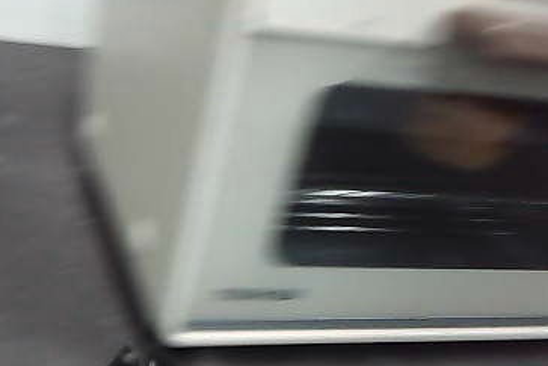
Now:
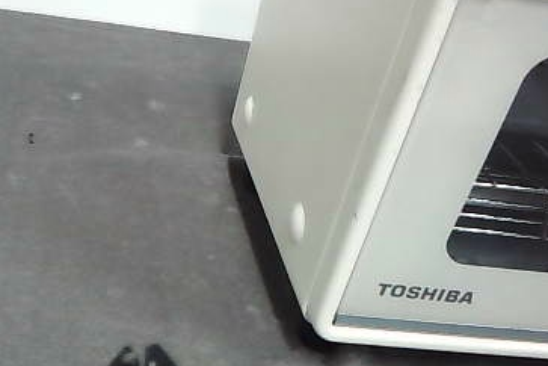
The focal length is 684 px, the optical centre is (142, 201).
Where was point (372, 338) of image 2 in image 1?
[216, 339]
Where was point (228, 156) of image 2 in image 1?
[82, 168]
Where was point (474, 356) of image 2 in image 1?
[310, 343]
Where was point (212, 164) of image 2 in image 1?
[67, 177]
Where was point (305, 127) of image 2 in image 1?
[146, 146]
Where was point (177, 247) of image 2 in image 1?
[35, 265]
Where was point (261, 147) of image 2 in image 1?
[111, 162]
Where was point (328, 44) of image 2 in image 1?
[160, 70]
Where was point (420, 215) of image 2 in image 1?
[248, 227]
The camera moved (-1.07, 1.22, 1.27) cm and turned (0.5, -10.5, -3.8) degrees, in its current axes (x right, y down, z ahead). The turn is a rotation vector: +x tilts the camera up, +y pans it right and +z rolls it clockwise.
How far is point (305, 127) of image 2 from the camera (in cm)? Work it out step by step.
Same point in image 1: (146, 146)
Lens distortion: small
Without the rotation = (146, 146) rotated by (-0.5, 10.5, 3.8) degrees = (276, 156)
Shift in x = 276 − 305 = -29 px
Pixels from centre = 276 − 142 = 134 px
Depth = (focal length × move right − pixels from centre × move ahead) / shift = (684 × (-1.07) − 134 × 1.27) / (-29) = (-731.88 − 170.18) / (-29) = -902.06 / (-29) = 31.1 cm
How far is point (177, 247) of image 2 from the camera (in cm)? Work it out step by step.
Same point in image 1: (35, 265)
Lens distortion: small
Without the rotation = (35, 265) rotated by (-0.5, 10.5, 3.8) degrees = (157, 267)
Shift in x = 157 − 177 = -20 px
Pixels from centre = 157 − 142 = 15 px
Depth = (focal length × move right − pixels from centre × move ahead) / shift = (684 × (-1.07) − 15 × 1.27) / (-20) = (-731.88 − 19.05) / (-20) = -750.93 / (-20) = 37.5 cm
